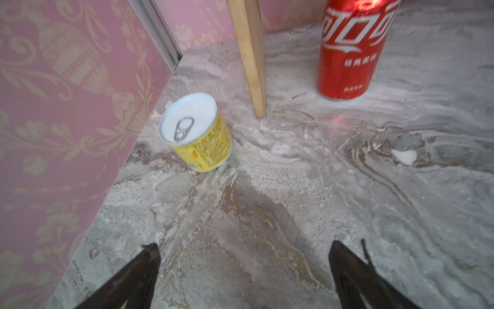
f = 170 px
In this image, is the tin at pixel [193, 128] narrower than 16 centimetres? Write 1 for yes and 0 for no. 1
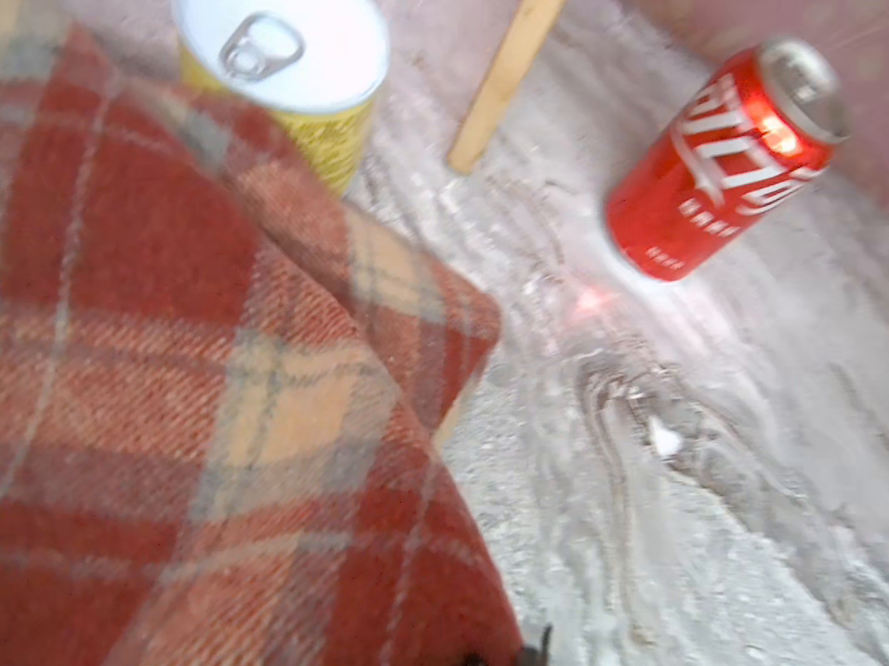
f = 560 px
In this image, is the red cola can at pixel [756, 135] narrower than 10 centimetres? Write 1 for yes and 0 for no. 1
